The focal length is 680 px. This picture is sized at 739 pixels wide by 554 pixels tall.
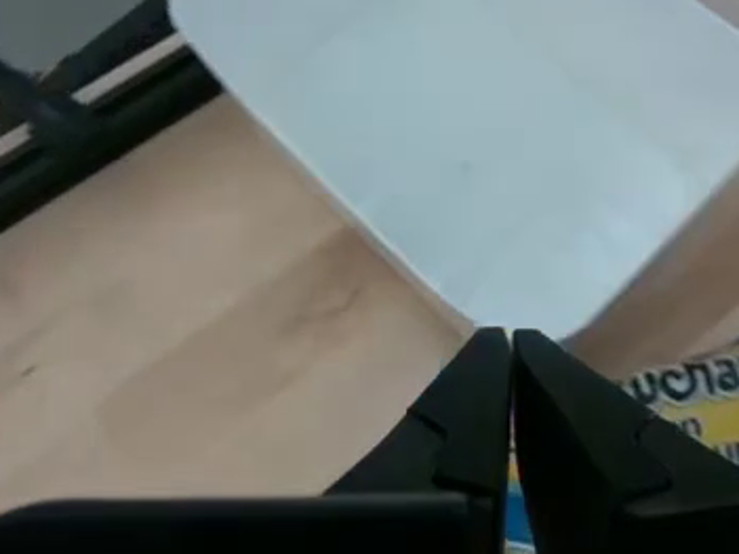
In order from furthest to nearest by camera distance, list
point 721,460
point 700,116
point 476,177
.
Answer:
point 476,177, point 700,116, point 721,460

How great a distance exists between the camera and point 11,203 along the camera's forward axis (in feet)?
1.094

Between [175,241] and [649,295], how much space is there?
21.4cm

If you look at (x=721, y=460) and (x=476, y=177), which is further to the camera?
(x=476, y=177)

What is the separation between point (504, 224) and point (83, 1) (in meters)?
1.391

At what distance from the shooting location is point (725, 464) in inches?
2.42

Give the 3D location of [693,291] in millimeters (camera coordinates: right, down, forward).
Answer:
(138, 7, 277)

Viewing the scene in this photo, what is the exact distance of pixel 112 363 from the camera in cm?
31.0

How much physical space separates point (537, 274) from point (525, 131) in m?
0.072

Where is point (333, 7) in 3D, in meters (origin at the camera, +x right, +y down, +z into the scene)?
(-0.017, -0.133, 0.334)

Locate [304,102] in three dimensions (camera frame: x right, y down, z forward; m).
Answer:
(-0.031, -0.086, 0.337)

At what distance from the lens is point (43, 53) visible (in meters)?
1.389

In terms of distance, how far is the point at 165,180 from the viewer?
1.108ft

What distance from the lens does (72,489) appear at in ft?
0.963

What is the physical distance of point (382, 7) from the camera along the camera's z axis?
0.348 metres

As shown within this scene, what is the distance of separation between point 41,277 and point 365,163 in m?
0.157

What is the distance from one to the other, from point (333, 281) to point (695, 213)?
157 millimetres

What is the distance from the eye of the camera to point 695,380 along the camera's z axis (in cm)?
22.1

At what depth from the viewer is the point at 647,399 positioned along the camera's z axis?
22.0 centimetres

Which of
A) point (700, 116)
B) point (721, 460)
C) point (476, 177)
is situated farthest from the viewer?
point (476, 177)

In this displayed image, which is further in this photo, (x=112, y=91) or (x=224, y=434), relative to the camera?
(x=112, y=91)

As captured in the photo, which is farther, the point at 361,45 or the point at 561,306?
the point at 361,45
